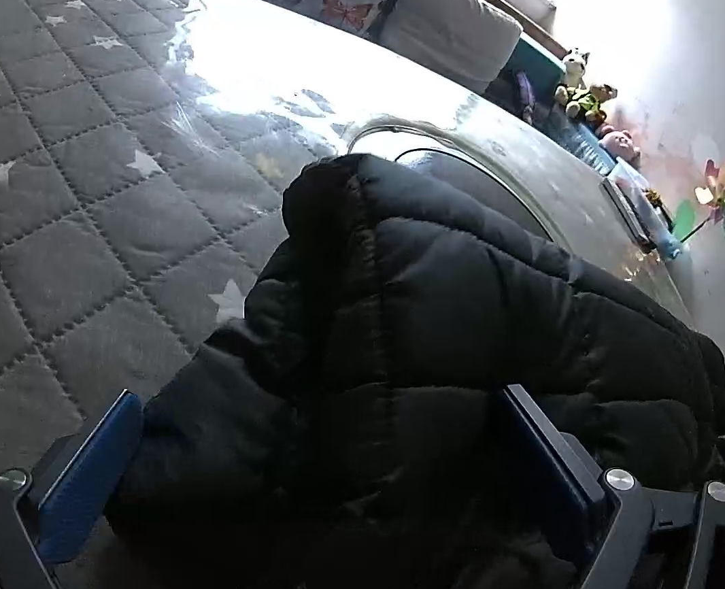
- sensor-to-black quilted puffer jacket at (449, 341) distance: 12cm
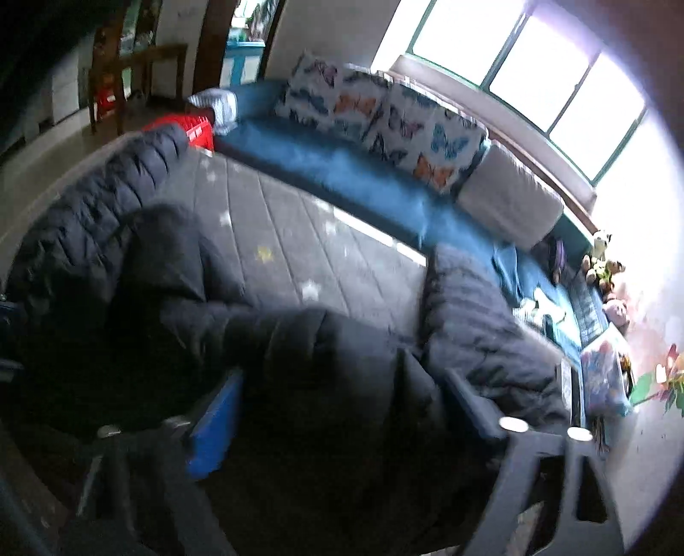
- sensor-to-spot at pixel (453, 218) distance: 120cm
